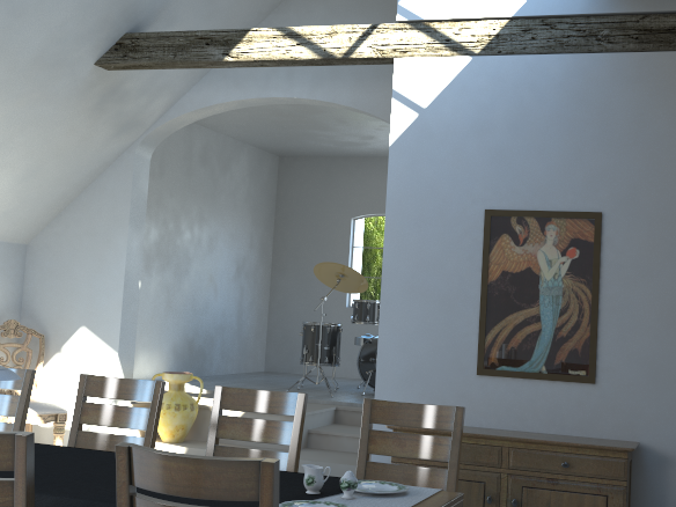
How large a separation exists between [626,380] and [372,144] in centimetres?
694

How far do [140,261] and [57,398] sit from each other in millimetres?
1373

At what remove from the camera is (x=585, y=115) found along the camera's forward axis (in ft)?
20.7

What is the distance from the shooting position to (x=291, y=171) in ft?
46.2

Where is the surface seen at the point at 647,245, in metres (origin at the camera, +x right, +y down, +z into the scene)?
(1.87, -0.04, 6.13)

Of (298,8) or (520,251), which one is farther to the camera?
(298,8)

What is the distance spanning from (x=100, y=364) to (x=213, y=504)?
576 cm

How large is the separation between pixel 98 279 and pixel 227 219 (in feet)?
13.0

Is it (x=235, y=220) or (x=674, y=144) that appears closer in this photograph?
(x=674, y=144)

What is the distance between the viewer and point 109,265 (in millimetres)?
8951

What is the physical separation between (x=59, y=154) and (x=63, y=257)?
3.69 feet

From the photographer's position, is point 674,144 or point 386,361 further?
point 386,361

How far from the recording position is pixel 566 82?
6376 millimetres

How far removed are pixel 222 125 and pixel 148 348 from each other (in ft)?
8.91

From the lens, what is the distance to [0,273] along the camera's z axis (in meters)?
8.96

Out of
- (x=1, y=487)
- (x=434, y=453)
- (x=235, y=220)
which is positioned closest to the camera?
(x=1, y=487)

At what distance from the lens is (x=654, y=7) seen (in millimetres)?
6212

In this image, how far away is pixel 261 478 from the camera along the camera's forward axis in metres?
2.64

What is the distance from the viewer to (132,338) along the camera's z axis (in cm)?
905

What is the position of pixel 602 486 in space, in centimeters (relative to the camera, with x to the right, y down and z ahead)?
(150, 132, 581)

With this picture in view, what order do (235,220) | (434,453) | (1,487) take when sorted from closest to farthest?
(1,487) < (434,453) < (235,220)

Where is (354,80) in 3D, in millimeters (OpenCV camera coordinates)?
(136, -1400, 8264)

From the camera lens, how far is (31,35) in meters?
6.97
